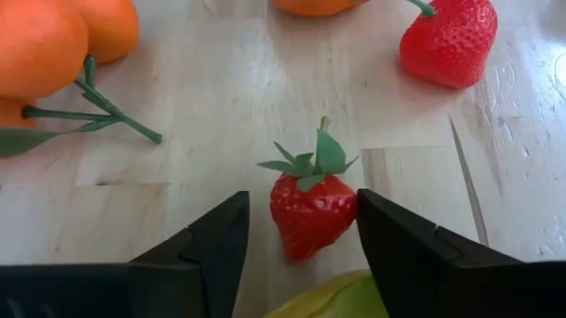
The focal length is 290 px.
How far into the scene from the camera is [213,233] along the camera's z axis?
0.071 m

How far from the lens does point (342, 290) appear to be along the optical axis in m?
0.088

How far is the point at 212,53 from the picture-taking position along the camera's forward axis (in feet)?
0.502

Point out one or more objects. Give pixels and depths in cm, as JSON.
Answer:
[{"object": "green leafy cap", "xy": [330, 154], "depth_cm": 10.8}]

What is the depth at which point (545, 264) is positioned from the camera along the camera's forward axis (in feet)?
0.129

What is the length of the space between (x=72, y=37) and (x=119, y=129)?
1.86 inches

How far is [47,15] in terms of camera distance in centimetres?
9.6

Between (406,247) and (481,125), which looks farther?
(481,125)

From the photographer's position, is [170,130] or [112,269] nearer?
[112,269]

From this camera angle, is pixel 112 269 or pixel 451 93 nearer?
pixel 112 269

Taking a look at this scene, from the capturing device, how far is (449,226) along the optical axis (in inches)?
4.71

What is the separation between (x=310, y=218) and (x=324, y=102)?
0.066 metres

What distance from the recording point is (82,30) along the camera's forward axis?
0.107 meters

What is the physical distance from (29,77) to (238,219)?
86mm

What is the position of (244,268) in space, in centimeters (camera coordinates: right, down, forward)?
(-1.5, 4.5, 11.7)

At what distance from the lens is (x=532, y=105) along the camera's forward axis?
5.39 inches

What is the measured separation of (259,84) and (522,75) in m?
0.131

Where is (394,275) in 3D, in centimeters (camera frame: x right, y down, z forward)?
(3.1, 3.2, 7.8)
